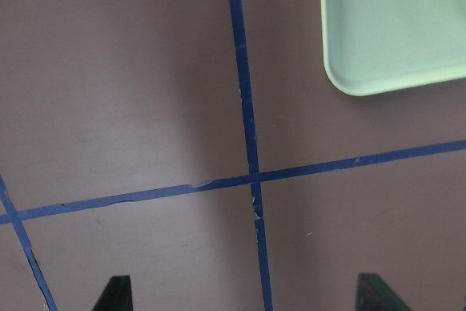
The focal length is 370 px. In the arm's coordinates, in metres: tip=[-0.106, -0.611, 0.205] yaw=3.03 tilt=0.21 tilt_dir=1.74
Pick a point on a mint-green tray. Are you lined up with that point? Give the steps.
Mint-green tray: at (384, 46)
Where the gripper would land: (219, 144)
Offset right in the picture ≈ 0.144 m
Offset up in the picture ≈ 0.082 m
Picture right, in the arm's axes = (cos(yaw), sin(yaw)) = (cos(3.03), sin(3.03)) = (-0.994, 0.111)
Picture up, in the arm's axes = (-sin(yaw), cos(yaw)) = (-0.111, -0.994)
Move = offset right × picture right + offset up × picture up = 0.144 × (-0.994, 0.111) + 0.082 × (-0.111, -0.994) = (-0.152, -0.066) m
Target = tip + move = (-0.106, -0.611) + (-0.152, -0.066) = (-0.258, -0.677) m
Distance to move = √((-0.152)² + (-0.066)²) = 0.166 m
Lined up (within 0.02 m)? 0.166 ≥ 0.02, so no
